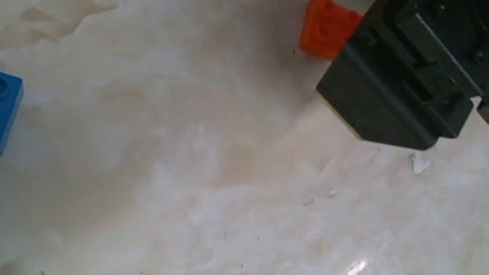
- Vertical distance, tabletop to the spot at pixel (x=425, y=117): 7.7 cm
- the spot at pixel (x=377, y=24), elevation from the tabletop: 9.5 cm
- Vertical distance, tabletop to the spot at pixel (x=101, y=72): 0.0 cm
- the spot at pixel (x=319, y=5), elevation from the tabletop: 1.5 cm
